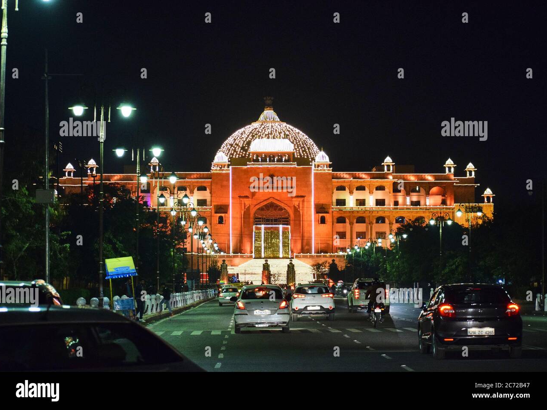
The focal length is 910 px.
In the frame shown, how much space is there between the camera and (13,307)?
7.19 m

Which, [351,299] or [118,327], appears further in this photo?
[351,299]

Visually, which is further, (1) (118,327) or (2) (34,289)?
(2) (34,289)

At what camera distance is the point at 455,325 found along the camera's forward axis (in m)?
18.9

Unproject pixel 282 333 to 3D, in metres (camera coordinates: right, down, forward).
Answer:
(0.30, 4.27, 30.44)

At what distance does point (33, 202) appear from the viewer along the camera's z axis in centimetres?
3981

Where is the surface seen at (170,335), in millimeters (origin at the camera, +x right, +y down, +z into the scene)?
(-3274, 4154, 29138)

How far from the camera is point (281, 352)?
2167cm

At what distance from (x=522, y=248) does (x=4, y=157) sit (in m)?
32.4

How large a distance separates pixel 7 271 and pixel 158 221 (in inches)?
730

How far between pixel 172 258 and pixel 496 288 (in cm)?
5179

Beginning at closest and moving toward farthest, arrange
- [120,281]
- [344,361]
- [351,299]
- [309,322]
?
1. [344,361]
2. [309,322]
3. [351,299]
4. [120,281]

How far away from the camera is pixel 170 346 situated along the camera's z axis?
23.5 feet

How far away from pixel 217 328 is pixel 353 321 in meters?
7.54

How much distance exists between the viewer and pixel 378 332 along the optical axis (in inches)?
1182

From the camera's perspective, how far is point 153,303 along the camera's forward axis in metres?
47.2

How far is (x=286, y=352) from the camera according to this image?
21328 millimetres

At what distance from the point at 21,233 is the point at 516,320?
27.4 m

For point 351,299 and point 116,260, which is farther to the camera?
point 351,299

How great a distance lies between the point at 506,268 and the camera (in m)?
60.5

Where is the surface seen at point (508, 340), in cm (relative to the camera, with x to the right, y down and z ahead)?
(482, 277, 1875)

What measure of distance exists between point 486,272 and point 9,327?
67648 millimetres

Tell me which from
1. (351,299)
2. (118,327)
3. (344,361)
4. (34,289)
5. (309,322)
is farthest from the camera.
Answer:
(351,299)
